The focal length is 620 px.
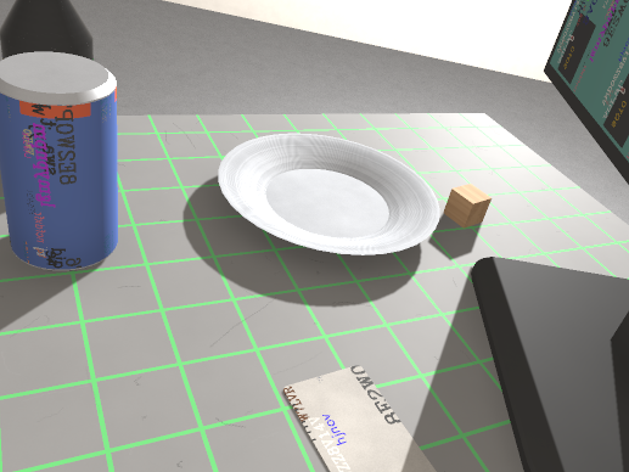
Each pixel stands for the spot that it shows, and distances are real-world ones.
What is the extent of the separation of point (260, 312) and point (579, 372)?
212 millimetres

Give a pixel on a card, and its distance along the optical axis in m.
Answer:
(360, 439), 0.333 m

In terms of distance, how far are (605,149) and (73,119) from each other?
1.219 ft

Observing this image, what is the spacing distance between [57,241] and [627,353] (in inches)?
14.78

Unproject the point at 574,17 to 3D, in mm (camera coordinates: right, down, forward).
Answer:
(236, -198, 553)

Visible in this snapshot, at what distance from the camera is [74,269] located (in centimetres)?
39.9

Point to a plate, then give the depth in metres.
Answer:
(329, 194), 0.533 metres

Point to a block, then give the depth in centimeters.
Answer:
(467, 206), 52.5 centimeters

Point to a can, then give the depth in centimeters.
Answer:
[57, 157], 35.1 centimeters

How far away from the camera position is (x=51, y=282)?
15.44 inches

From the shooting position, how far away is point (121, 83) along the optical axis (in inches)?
106.48

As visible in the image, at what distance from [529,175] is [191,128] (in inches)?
13.82

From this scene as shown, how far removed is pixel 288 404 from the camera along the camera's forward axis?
0.346 metres

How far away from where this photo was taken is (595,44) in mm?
505

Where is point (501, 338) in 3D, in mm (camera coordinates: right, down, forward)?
(126, 69, 408)

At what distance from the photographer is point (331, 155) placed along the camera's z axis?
577 millimetres

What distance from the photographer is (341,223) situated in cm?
49.9

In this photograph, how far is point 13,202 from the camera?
0.373m
